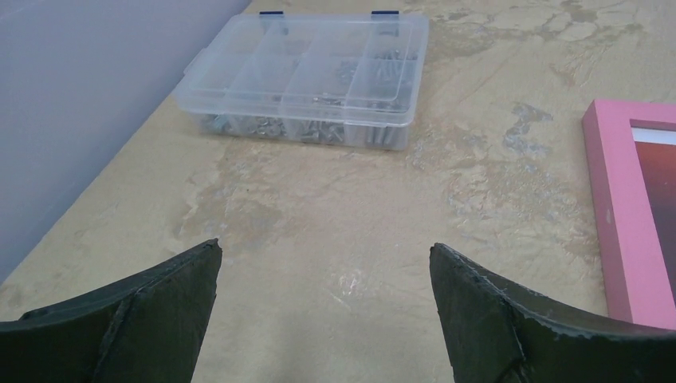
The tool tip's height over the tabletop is 7.3 cm.
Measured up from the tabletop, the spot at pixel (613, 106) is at 1.9 cm.
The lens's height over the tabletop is 20.6 cm.
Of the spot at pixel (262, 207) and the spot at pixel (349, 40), the spot at pixel (262, 207) is lower.
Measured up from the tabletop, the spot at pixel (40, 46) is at 9.3 cm.
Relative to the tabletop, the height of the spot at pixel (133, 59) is 4.2 cm.
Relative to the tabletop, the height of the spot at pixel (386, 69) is 3.9 cm.
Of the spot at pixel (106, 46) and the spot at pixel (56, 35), the spot at pixel (106, 46) is lower.
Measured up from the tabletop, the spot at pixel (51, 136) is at 4.3 cm.
